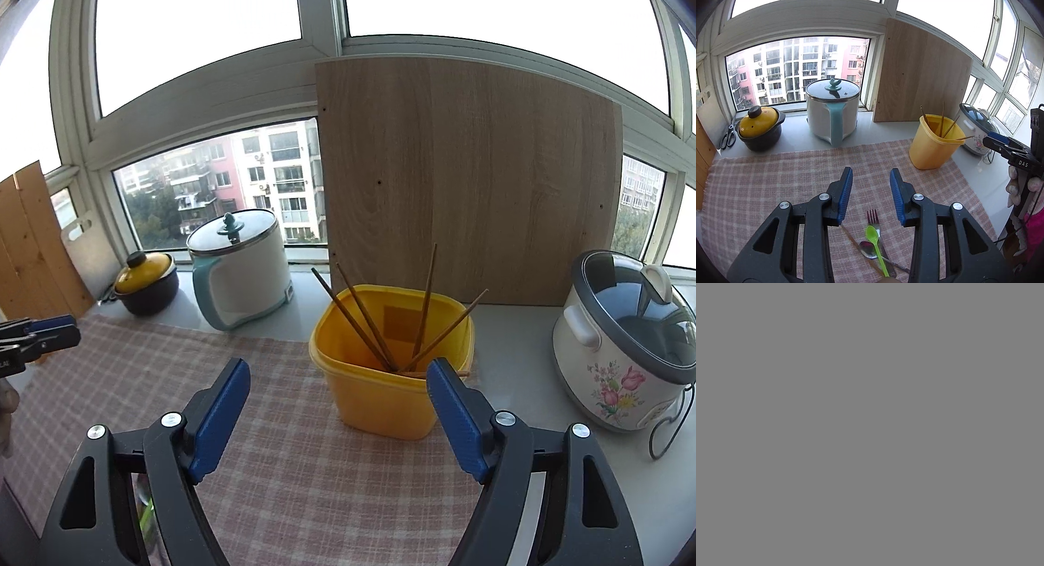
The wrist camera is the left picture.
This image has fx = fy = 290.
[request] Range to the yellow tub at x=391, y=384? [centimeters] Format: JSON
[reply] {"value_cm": 21.2}
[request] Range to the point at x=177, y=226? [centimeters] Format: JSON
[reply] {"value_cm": 67.6}
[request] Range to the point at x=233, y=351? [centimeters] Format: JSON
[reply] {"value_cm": 42.8}
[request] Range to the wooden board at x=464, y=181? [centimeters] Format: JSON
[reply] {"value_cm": 39.5}
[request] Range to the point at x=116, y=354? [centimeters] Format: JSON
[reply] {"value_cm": 41.8}
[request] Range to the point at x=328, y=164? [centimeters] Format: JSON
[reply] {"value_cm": 42.7}
